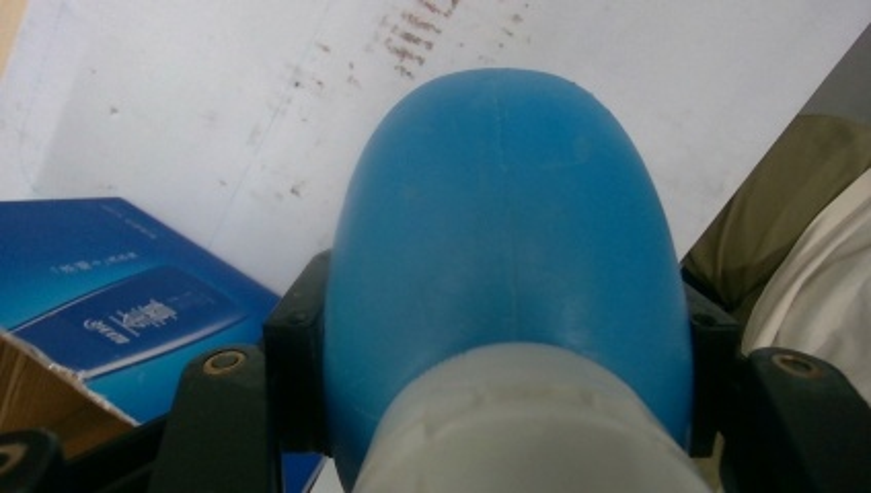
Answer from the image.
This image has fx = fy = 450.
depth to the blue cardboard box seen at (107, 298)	24.1 cm
